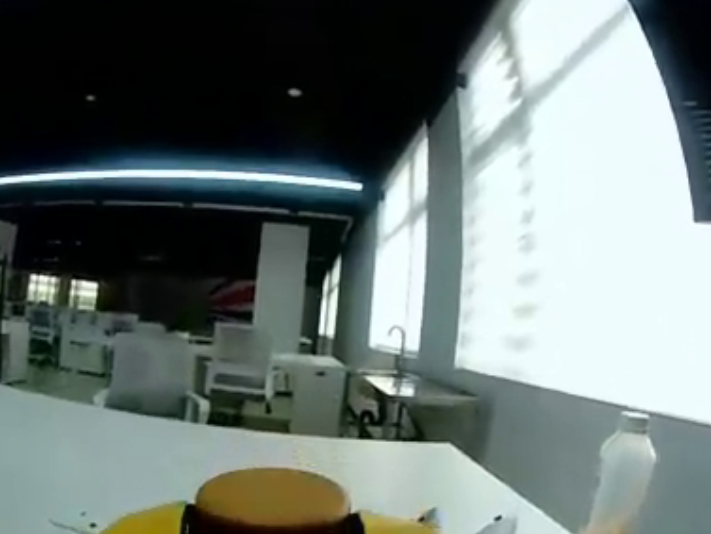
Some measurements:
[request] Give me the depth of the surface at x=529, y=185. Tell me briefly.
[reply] The z-distance from the camera to the surface at x=529, y=185 is 167 centimetres.
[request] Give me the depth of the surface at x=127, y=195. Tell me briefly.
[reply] The z-distance from the camera to the surface at x=127, y=195 is 437 centimetres.
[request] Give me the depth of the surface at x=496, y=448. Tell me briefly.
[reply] The z-distance from the camera to the surface at x=496, y=448 is 154 centimetres.
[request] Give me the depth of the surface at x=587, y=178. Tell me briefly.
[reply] The z-distance from the camera to the surface at x=587, y=178 is 125 centimetres.
